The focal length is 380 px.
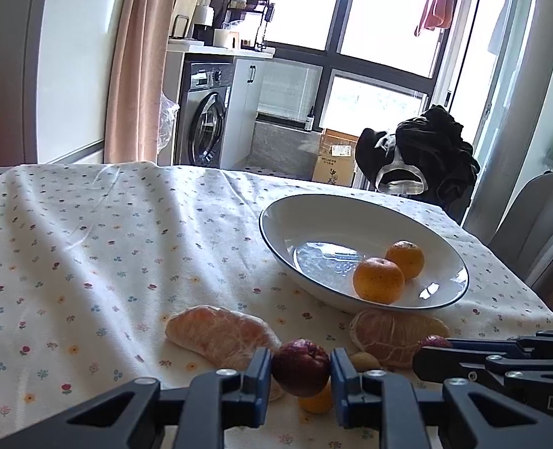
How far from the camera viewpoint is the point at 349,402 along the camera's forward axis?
0.303ft

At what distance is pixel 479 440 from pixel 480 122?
1.718 meters

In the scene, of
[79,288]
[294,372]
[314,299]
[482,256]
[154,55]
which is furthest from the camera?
[154,55]

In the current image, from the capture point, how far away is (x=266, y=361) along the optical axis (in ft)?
0.403

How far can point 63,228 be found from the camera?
34.1 cm

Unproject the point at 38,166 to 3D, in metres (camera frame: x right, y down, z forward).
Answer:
(-0.369, -0.100, 0.489)

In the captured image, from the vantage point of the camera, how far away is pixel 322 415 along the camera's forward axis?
205mm

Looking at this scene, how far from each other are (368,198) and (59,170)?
1.574 ft

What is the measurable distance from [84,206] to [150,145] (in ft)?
3.297

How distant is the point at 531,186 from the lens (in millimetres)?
1107

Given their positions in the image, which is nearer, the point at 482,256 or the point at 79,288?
the point at 79,288

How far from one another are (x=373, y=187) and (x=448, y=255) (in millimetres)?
971

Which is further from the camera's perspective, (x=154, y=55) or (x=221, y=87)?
(x=221, y=87)

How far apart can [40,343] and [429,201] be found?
4.090 ft

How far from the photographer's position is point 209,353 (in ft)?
0.751

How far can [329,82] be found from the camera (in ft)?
9.020

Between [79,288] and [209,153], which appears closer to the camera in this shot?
[79,288]

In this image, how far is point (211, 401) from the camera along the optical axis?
0.081 meters

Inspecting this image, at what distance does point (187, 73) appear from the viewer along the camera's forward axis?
5.190 ft

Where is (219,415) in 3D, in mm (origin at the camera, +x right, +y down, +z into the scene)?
(-13, 42, 75)

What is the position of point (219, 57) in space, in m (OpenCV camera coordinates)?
(-0.316, -0.914, 1.876)

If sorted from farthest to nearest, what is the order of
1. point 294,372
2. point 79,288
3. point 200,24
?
point 200,24, point 79,288, point 294,372

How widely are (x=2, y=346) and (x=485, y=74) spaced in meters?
2.246
